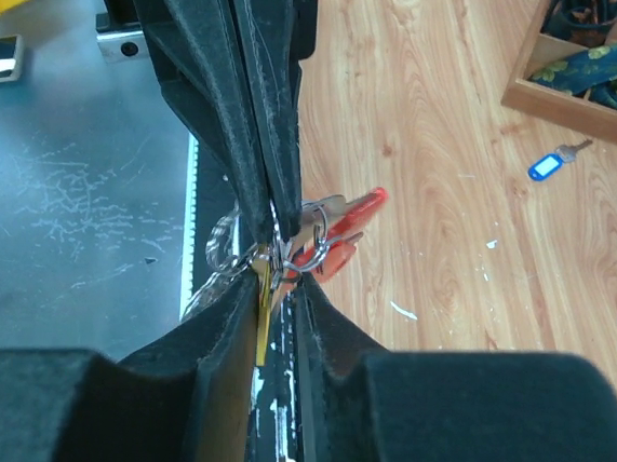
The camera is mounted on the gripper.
From the camera, how far is the point at (208, 220)? (in cm) Reply in plain English.
Somewhere near 52.5 cm.
From the camera, how far is the point at (332, 134)? (in cm) Reply in plain English.
Somewhere near 56.8 cm.
From the camera, how far is the point at (235, 122)? (in cm) Reply in plain English.
Somewhere near 10.4 cm.
From the camera, how far is the point at (132, 182)? (in cm) Reply in plain English.
Somewhere near 54.6 cm.
From the camera, how far is the point at (237, 131)? (in cm) Reply in plain English.
Somewhere near 10.4 cm.
